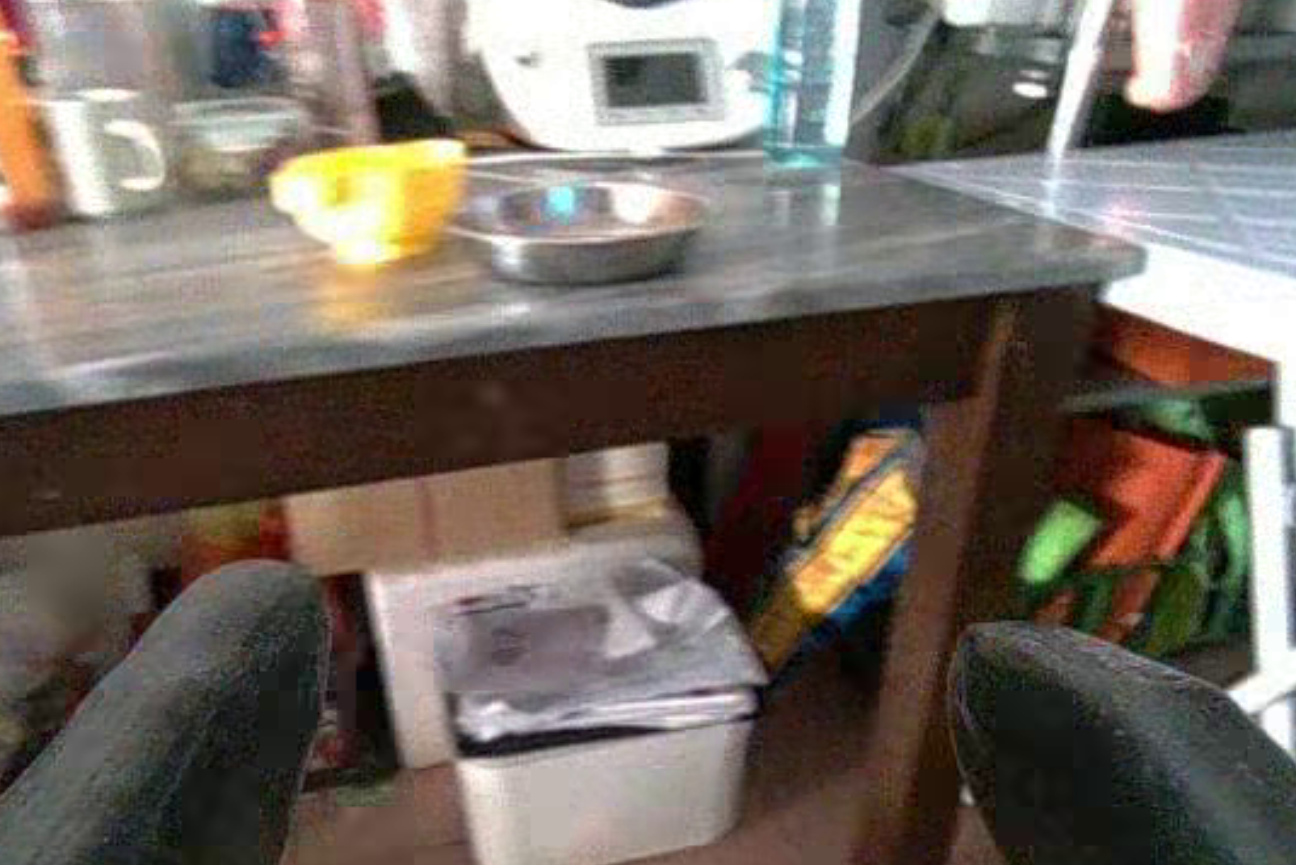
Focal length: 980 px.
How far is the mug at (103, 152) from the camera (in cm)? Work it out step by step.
Actual span ~ 7.6 cm
Endpoints: (62, 163), (161, 138)
Apparent span = sqrt((161 - 62)**2 + (163 - 138)**2) = 102 px
Depth = focal length * actual span / apparent span = 980 * 7.6 / 102 = 73.0 cm
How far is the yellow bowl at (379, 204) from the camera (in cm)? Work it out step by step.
Actual span ~ 10.6 cm
Endpoints: (287, 213), (461, 196)
Apparent span = sqrt((461 - 287)**2 + (213 - 196)**2) = 175 px
Depth = focal length * actual span / apparent span = 980 * 10.6 / 175 = 59.4 cm
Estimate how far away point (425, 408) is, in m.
0.555
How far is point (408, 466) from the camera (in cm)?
57.9
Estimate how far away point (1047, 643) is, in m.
0.092
